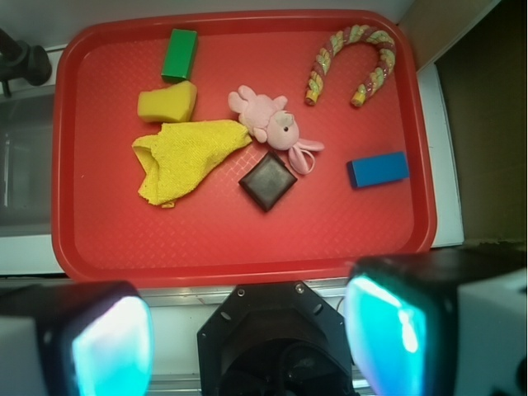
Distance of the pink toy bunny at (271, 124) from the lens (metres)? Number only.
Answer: 0.261
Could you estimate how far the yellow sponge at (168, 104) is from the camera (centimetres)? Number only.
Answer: 26.7
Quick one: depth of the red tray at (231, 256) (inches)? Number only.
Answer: 11.0
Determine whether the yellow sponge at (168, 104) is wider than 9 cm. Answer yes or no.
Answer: No.
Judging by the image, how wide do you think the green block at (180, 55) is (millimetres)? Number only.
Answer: 30
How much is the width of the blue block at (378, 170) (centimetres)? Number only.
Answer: 3.0
